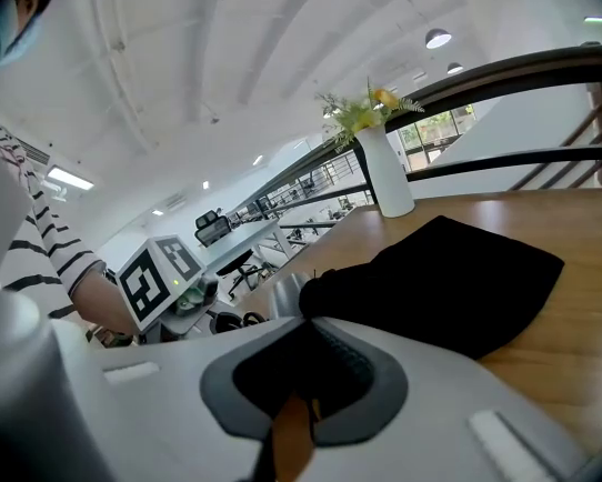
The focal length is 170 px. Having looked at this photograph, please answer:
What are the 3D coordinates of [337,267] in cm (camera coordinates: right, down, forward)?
(7.8, 5.7, 35.9)

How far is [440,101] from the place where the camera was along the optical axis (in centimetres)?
26.1

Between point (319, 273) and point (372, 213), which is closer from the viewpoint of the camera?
point (319, 273)

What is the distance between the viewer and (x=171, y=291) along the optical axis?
0.122 metres

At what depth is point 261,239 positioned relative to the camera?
1.188 meters

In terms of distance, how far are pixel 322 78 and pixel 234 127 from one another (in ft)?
8.779

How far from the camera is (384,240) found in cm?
34.9

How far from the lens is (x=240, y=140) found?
3.913 metres

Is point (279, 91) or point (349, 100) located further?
point (279, 91)

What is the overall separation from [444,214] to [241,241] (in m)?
1.103

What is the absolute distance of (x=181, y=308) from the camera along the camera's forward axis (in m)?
0.138

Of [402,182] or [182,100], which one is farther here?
[182,100]

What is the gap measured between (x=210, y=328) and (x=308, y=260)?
312 mm

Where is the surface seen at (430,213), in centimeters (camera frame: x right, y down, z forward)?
(30.3, -6.3, 33.1)

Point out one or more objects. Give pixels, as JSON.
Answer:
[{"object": "cloth bag", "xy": [448, 278]}]

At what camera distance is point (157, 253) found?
4.98 inches

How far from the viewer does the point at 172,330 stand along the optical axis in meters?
0.129
